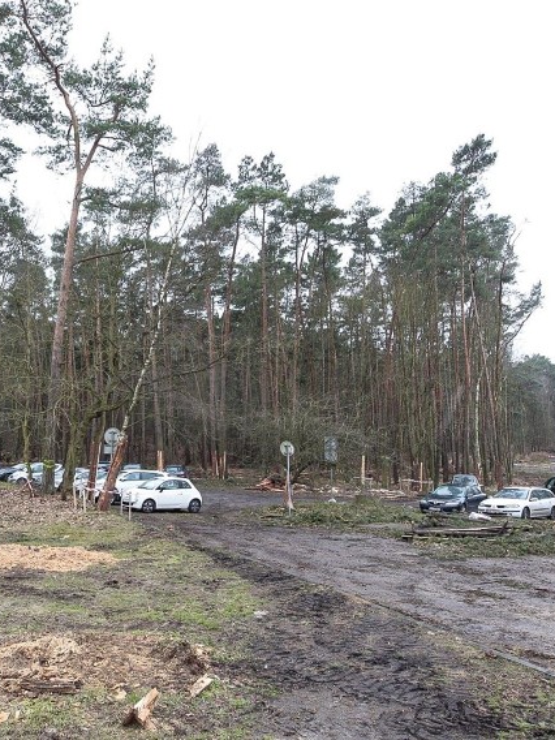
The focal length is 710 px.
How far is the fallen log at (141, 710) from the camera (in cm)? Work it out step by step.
Endpoints: (152, 688), (143, 728)
Actual size ≈ 28.3 cm
Apparent size = √((152 - 143)² + (728 - 688)²) = 41 px
Distance from the camera = focal length × actual size / apparent size = 710 × 28.3 / 41 = 490.1 cm
